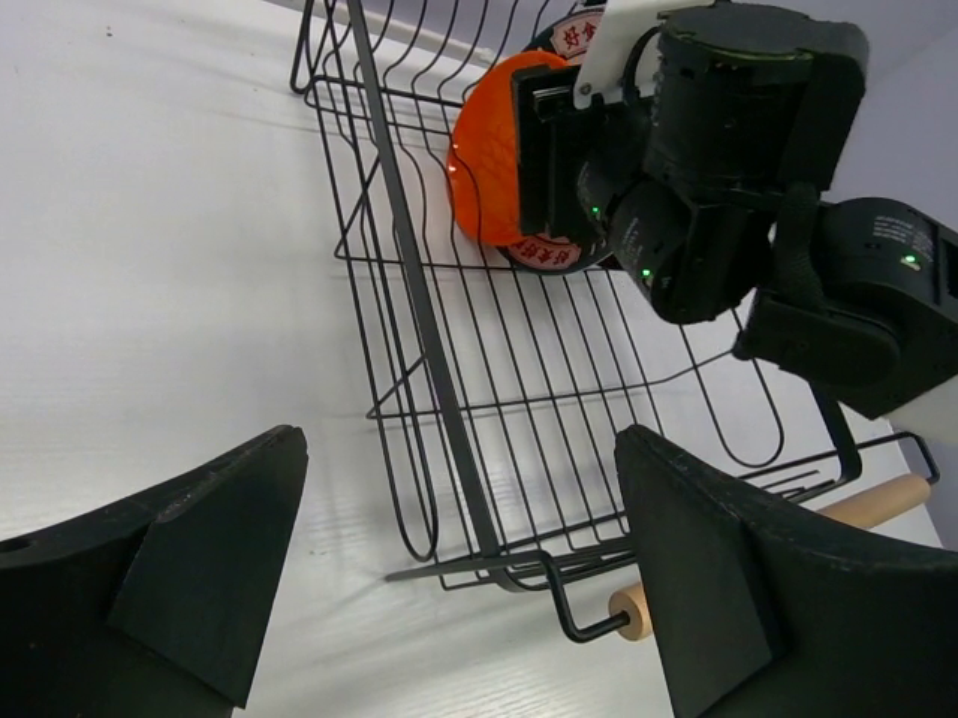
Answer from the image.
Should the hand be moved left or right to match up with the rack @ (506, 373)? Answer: My answer: right.
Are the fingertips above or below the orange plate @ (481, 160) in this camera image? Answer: The fingertips appear below the orange plate @ (481, 160) in the camera image.
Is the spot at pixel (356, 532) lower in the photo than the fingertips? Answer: Yes.
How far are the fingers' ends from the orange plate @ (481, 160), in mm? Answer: 383 millimeters, roughly.
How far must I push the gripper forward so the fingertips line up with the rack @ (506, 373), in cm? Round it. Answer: Close to 21 centimeters.
